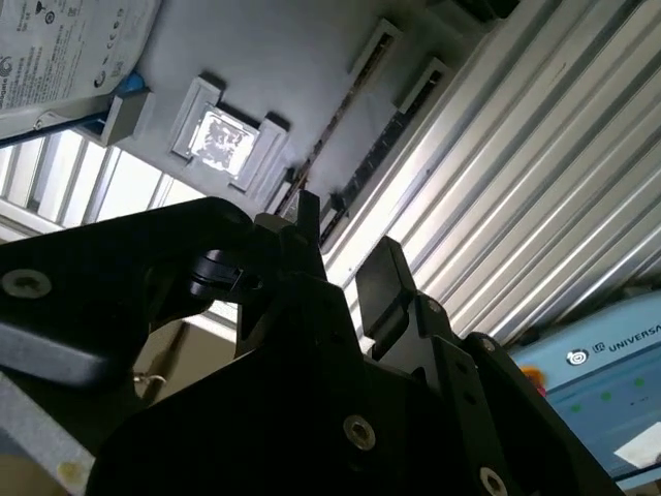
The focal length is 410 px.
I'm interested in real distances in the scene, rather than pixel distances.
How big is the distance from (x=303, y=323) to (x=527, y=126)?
26.0 cm

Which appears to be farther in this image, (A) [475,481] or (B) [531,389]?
(B) [531,389]

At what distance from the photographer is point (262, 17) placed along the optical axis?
240 millimetres

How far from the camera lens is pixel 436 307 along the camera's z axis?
11.9cm

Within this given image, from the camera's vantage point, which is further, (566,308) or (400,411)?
(566,308)

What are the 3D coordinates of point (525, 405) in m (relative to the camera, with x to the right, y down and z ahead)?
(0.044, 0.036, 0.091)

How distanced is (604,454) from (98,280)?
48.8 cm

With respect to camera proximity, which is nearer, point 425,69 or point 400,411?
point 400,411

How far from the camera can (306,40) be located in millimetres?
246

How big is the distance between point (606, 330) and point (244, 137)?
312 millimetres

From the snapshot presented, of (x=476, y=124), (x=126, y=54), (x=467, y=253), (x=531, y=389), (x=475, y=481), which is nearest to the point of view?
(x=475, y=481)

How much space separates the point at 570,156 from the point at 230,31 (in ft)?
0.797

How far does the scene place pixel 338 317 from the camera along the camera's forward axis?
8.6cm

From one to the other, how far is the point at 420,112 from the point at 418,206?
7.0 cm

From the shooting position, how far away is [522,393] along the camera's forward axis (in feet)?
0.308

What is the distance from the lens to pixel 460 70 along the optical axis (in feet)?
0.848

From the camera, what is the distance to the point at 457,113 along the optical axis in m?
0.273

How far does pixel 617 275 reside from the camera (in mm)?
333

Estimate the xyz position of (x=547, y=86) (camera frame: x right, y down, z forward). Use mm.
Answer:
(143, -105, 265)

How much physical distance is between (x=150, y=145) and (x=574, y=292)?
35.2cm

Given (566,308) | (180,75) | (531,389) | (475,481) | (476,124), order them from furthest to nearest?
1. (566,308)
2. (476,124)
3. (180,75)
4. (531,389)
5. (475,481)

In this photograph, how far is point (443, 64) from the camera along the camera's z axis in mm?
230

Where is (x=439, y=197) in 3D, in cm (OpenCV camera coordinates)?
(8.1, -3.7, 30.2)
